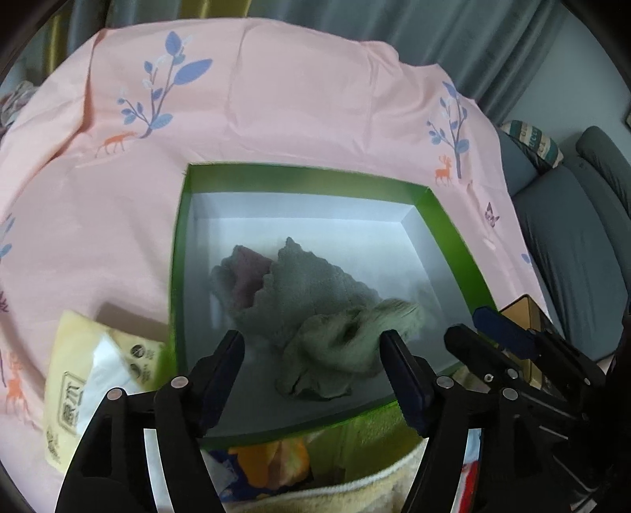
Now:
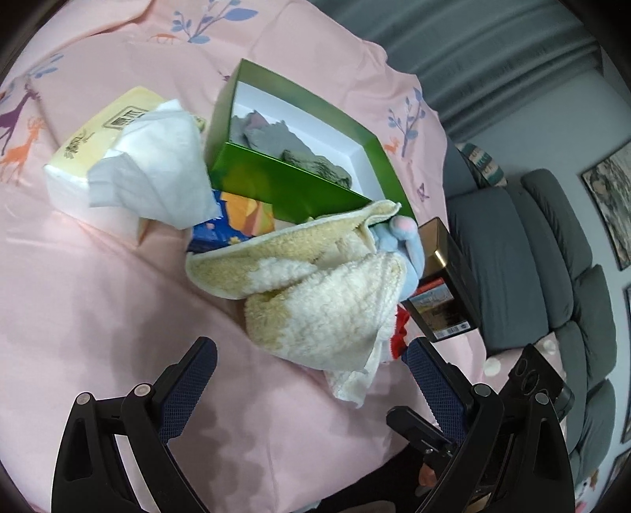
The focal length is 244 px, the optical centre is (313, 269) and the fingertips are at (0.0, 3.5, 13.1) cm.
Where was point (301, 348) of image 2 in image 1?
out of view
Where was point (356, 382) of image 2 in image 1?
out of view
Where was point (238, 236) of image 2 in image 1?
[264, 493]
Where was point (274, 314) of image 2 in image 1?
out of view
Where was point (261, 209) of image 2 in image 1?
[285, 447]
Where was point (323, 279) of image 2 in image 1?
out of view
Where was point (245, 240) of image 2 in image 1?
[275, 494]
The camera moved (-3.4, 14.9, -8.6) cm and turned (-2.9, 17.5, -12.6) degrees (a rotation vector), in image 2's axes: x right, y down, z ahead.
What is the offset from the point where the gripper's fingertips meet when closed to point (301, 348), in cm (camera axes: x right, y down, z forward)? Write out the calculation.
Match in image 1: out of view, so can't triangulate
Depth by eye ~ 13.8 cm
Right of the camera = (x - centre x) * depth / focal length = (301 - 313) * 13.8 / 244 = -0.7 cm
Down from the camera = (y - centre y) * depth / focal length = (348 - 269) * 13.8 / 244 = 4.5 cm
From the fingertips = (right, down, depth) - fingertips = (-0.7, 4.5, 13.8) - (0.0, 3.5, 13.1) = (-0.7, 1.0, 0.7) cm
Between the fingers? maybe
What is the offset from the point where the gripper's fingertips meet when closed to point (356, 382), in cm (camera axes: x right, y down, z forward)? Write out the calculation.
Match in image 1: out of view, so can't triangulate
Depth by eye ~ 16.9 cm
Right of the camera ~ 3.3 cm
Down from the camera ~ 8.6 cm
From the fingertips = (right, down, depth) - fingertips = (3.3, 8.6, 16.9) - (0.0, 3.5, 13.1) = (3.3, 5.1, 3.8) cm
Between the fingers? no
